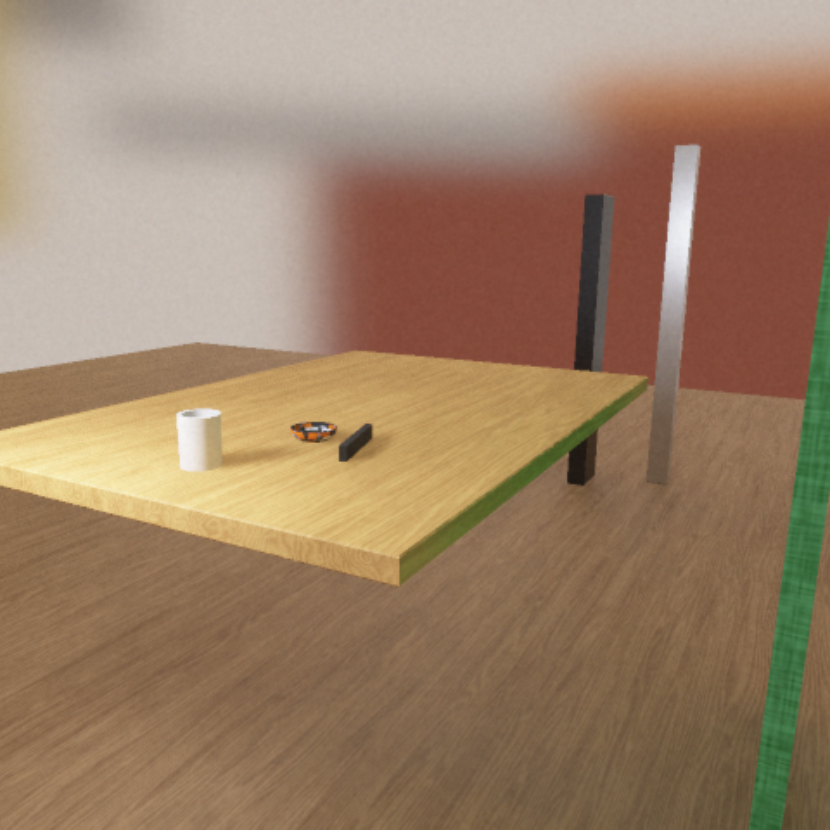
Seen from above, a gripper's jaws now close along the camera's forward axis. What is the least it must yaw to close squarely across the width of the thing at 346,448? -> 78 deg
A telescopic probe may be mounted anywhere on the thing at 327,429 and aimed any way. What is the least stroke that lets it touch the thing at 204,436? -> 124mm
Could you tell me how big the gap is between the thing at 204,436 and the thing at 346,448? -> 142mm
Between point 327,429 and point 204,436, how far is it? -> 222mm
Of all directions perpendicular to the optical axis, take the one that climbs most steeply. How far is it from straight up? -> 13 deg
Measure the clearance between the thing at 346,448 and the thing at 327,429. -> 34mm
